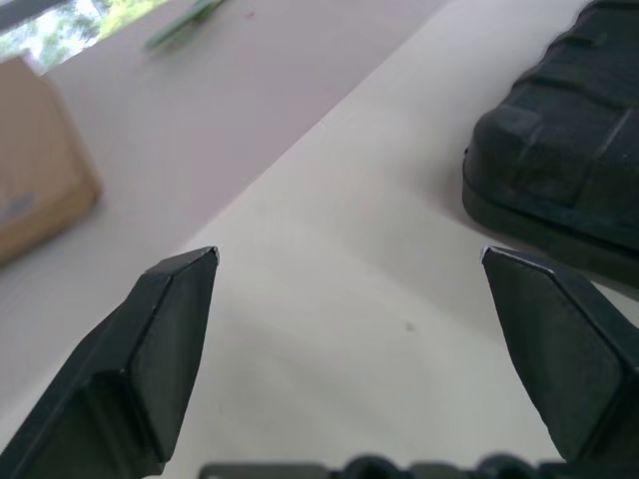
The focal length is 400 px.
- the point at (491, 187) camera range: 18 cm
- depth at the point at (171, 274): 8 cm
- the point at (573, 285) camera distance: 7 cm
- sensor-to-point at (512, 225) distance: 18 cm
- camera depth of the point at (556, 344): 7 cm
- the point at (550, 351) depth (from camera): 7 cm
